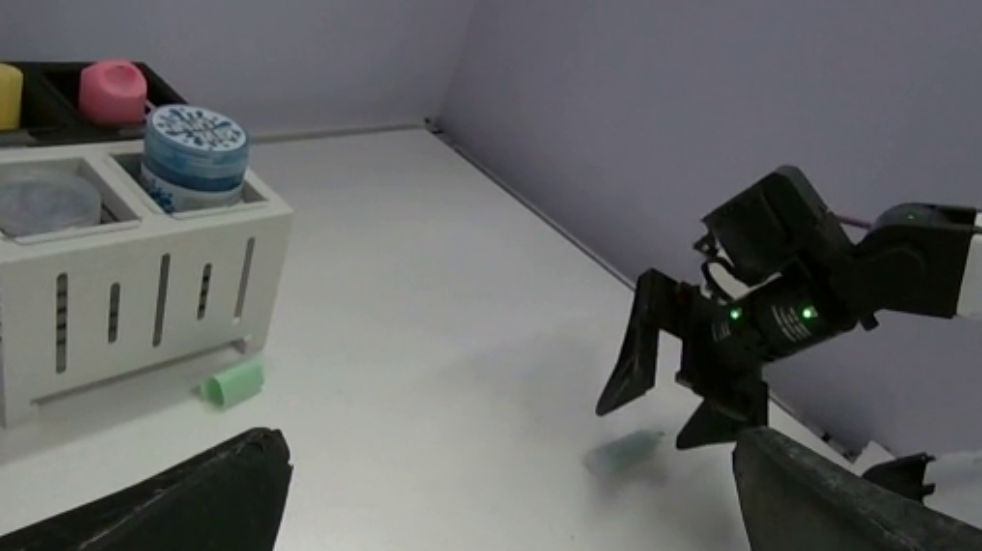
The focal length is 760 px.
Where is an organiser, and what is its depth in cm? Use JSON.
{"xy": [76, 308], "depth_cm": 44.4}
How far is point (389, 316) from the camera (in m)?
0.694
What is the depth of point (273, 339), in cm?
61.3
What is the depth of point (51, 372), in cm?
46.1
